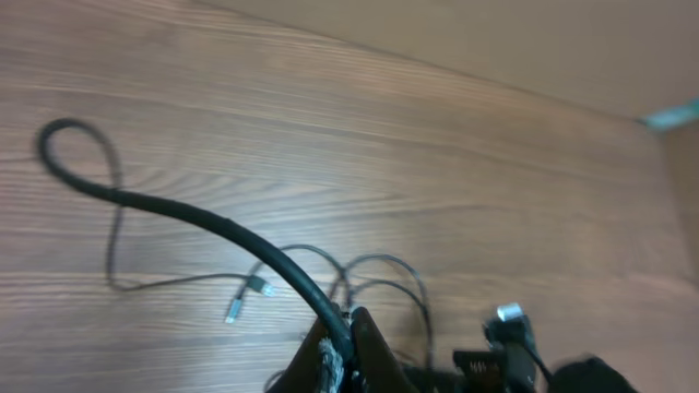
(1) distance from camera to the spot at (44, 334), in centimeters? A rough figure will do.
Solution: 34 centimeters
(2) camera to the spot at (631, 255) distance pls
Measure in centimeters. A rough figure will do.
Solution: 74 centimeters
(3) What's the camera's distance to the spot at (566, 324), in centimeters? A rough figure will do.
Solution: 62 centimeters
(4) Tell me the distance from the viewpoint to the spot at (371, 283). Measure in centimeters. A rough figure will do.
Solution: 49 centimeters
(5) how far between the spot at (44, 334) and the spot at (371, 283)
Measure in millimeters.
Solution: 362 millimeters
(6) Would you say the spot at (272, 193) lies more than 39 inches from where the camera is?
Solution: no
